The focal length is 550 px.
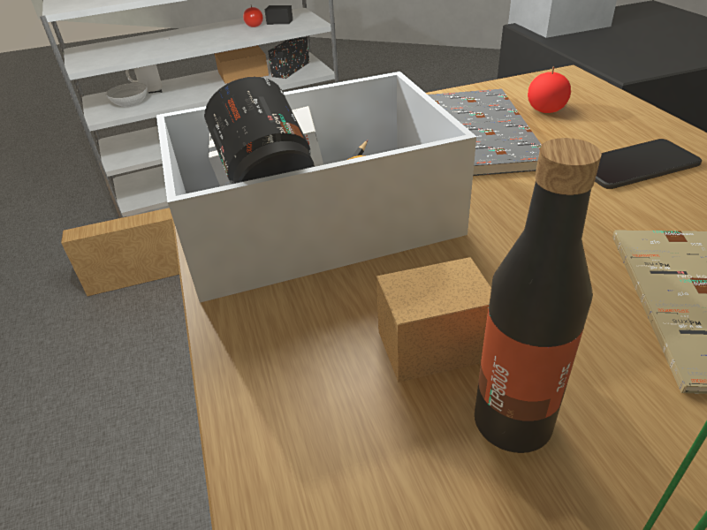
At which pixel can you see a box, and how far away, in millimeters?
(433, 317), 423 millimeters

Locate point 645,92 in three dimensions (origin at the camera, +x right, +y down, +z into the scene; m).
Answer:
(0.708, -0.419, 1.329)

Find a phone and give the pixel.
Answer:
(642, 162)

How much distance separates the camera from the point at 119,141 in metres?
2.052

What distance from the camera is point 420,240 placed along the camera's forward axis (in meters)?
0.601

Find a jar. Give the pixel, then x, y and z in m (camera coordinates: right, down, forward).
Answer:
(255, 131), at (-0.088, -0.121, 0.496)

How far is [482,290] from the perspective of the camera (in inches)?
17.45

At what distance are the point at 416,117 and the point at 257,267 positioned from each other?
10.62 inches

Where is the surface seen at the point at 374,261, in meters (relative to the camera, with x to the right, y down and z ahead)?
(0.022, -0.003, 0.590)

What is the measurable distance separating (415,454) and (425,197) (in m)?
0.265

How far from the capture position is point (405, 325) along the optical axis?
421mm

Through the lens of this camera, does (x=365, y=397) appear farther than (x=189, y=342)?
No

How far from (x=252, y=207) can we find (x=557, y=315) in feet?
0.976

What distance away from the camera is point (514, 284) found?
0.324 metres

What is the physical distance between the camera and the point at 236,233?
52.0cm

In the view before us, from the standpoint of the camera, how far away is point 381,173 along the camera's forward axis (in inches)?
20.97

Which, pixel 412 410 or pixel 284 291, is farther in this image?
pixel 284 291

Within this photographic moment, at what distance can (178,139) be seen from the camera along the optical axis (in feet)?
2.118

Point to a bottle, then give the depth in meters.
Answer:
(538,305), 0.317 meters

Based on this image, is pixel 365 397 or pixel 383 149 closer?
pixel 365 397

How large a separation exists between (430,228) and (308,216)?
141 mm
